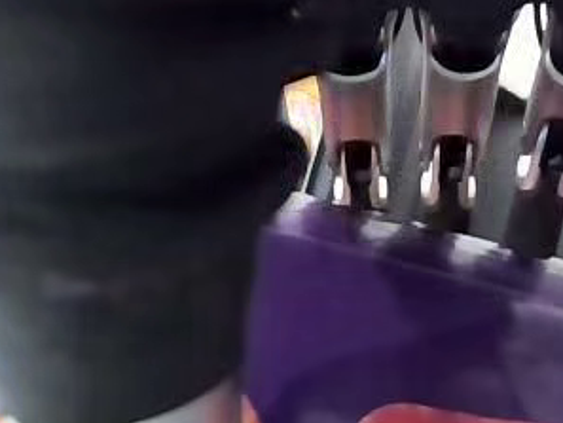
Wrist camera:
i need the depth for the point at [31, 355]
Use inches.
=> 2.2 in.
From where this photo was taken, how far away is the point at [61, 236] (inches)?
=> 2.0 in.
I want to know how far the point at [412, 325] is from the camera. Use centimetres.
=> 9.0 cm.
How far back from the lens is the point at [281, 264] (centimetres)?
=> 9.6 cm.
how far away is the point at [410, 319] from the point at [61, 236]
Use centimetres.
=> 5.8 cm.
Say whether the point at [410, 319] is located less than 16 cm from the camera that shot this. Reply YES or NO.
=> YES.
